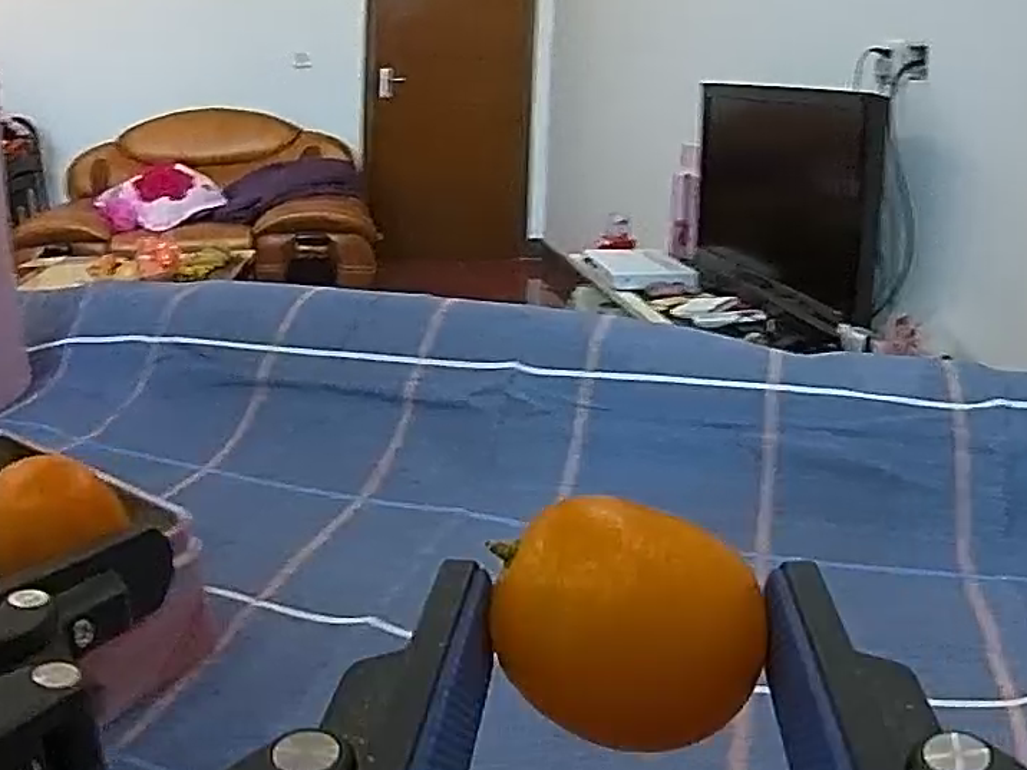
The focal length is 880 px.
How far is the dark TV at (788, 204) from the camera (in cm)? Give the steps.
Real span ≈ 43.2 cm
Opposite edges: (783, 287), (797, 87)
Apparent span = √((797 − 783)² + (287 − 87)²) = 200 px
Distance from the camera = focal length × real span ÷ apparent span = 880 × 43.2 ÷ 200 = 190.1 cm
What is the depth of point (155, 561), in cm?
16.1
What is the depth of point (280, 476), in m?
0.398
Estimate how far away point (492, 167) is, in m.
4.489
